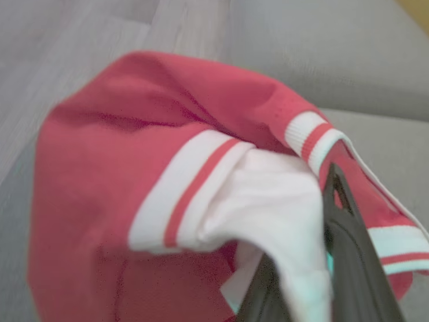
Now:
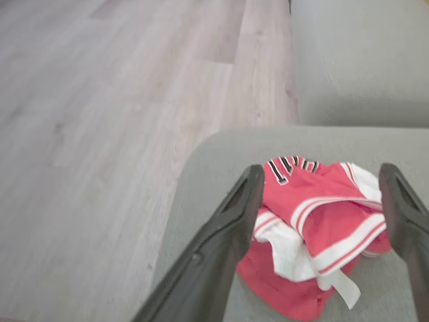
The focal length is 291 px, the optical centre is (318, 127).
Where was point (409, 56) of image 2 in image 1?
[371, 35]
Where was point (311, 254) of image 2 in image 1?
moved
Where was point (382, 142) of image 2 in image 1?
[350, 129]
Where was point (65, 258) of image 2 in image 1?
out of view
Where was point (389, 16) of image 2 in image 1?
out of view
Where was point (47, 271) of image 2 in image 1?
out of view
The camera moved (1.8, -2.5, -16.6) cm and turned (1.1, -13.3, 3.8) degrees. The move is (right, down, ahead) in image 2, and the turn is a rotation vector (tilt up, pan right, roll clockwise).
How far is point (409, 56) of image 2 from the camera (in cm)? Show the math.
Match in image 1: (371, 35)
Lens distortion: small
Corrected for the turn = (371, 35) rotated by (-1.1, 13.3, -3.8) degrees = (438, 29)
Disparity in x = 438 - 409 = 29 px
Pixels from centre = 438 - 318 = 120 px
Depth = (focal length * move right - pixels from centre * move ahead) / disparity = (291 * 1.8 - 120 * (-16.6)) / 29 = (523.8 - (-1992)) / 29 = 2515.8 / 29 = 86.8 cm
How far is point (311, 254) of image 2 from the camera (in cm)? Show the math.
Match in image 1: it moved, so can't triangulate
Estimated depth ~ 30.7 cm
